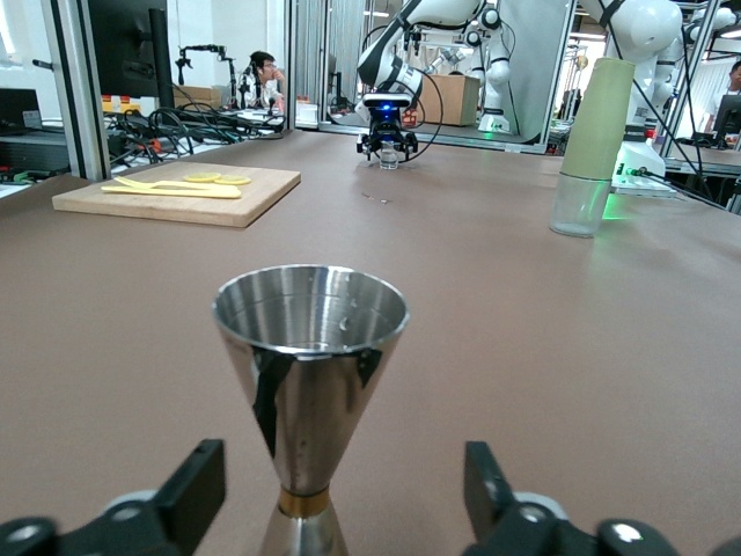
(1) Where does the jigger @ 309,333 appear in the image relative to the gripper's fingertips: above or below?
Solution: Above.
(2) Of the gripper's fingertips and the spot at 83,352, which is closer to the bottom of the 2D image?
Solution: The gripper's fingertips.
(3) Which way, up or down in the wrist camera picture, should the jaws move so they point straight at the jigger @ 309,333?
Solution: Up.
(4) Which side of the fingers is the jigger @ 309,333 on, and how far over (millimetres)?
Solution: Left by 8 millimetres.
